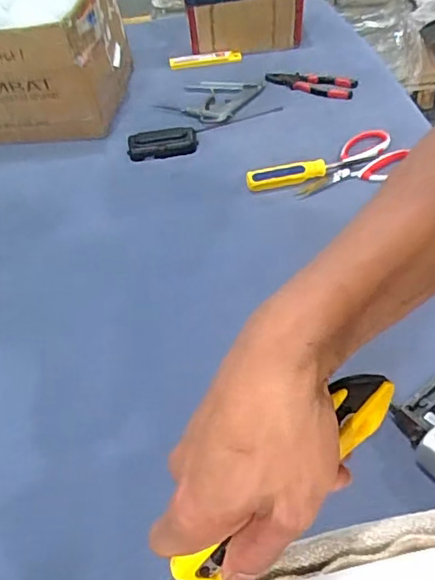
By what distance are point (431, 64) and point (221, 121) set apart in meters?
1.676

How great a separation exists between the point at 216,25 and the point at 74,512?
0.898 meters

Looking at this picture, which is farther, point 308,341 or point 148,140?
point 148,140

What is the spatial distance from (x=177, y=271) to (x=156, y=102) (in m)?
0.454

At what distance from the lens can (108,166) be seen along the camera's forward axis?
2.823 feet

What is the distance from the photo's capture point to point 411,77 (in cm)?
216.7

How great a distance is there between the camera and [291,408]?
227 mm

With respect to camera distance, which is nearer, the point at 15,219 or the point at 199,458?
the point at 199,458

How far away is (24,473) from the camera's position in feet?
1.744

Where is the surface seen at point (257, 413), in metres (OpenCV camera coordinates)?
(0.017, 0.052, 0.228)

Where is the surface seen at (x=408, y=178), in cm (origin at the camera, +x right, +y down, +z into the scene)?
(8.9, -5.2, 25.5)

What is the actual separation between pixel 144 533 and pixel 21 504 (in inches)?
4.85

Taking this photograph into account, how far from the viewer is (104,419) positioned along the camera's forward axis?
561mm

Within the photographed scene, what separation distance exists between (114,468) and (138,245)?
0.302m

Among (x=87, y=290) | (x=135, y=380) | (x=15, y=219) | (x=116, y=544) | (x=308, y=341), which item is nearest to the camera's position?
(x=308, y=341)

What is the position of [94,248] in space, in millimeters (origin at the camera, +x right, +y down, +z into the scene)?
(-161, -55, 709)

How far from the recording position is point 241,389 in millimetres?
232

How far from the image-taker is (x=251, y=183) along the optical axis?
780mm

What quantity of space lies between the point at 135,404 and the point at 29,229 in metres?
0.349

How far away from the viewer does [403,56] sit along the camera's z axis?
211.8 centimetres

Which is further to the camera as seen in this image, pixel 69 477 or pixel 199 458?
pixel 69 477

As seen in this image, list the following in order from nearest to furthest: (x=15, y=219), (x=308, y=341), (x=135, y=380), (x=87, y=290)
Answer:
(x=308, y=341) → (x=135, y=380) → (x=87, y=290) → (x=15, y=219)

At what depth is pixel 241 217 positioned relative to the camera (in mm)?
756
